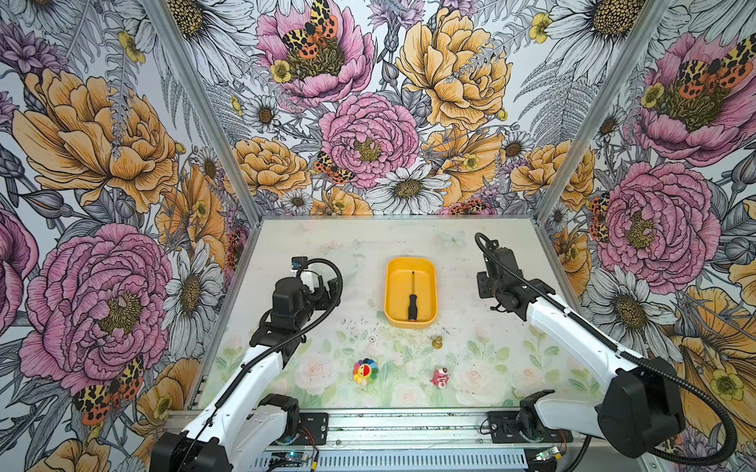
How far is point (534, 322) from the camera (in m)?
0.57
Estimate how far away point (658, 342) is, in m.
0.74
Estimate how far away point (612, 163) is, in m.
0.89
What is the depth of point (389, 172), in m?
1.11
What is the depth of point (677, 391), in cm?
42.4
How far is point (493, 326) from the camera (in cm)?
93.5
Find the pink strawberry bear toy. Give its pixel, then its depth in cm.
(440, 378), 79.4 cm
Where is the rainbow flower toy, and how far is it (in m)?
(365, 371), 0.834 m
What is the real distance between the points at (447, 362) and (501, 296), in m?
0.33
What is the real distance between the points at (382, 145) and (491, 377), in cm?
80.3
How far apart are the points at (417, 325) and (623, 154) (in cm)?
77.1
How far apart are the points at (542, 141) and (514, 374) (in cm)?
76.2
